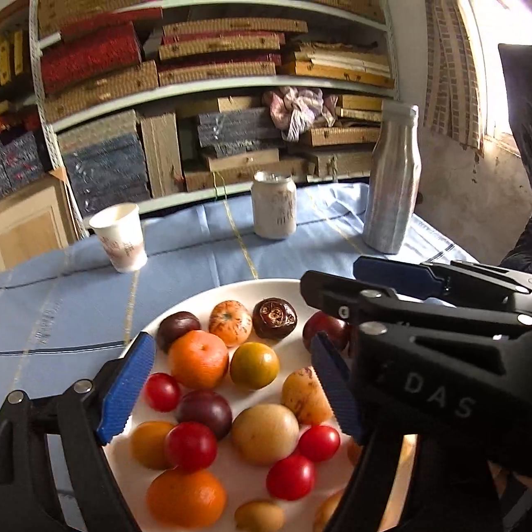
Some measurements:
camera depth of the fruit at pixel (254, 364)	17 cm
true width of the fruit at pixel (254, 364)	4 cm
